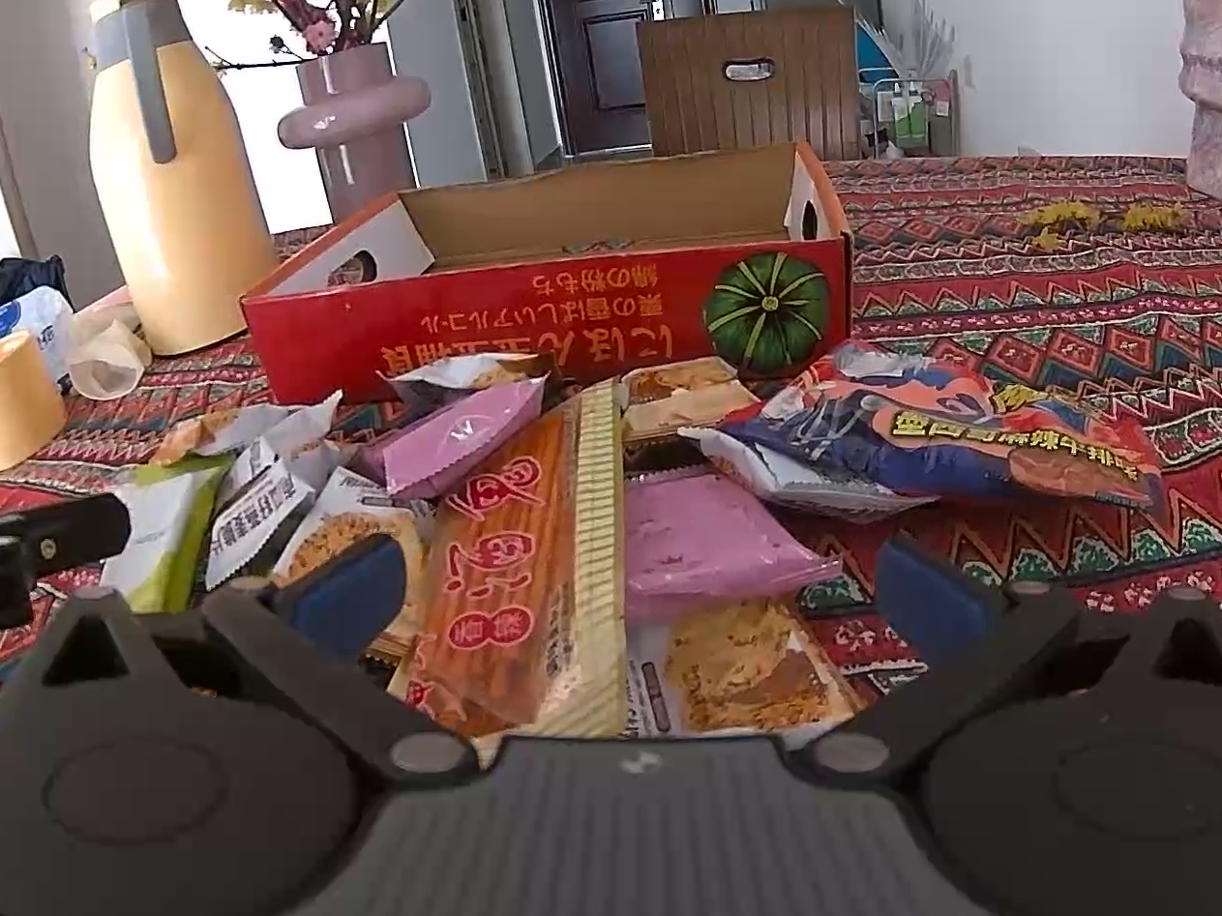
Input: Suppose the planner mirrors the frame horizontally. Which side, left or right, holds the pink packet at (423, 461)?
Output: Right
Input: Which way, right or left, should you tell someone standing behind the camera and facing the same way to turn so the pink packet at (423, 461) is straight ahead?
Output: Left
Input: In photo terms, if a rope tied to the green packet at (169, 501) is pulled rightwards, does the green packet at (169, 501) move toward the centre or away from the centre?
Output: Toward the centre
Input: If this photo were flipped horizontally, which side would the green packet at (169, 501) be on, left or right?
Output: Right
